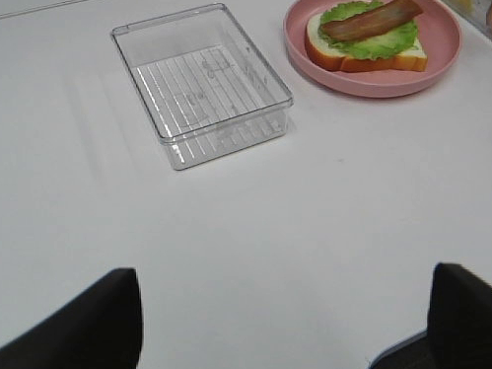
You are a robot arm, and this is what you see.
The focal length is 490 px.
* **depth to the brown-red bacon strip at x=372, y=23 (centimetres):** 56
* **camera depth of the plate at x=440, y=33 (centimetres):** 60
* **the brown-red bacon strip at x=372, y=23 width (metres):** 0.03
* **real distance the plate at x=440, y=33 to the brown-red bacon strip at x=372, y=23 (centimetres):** 9
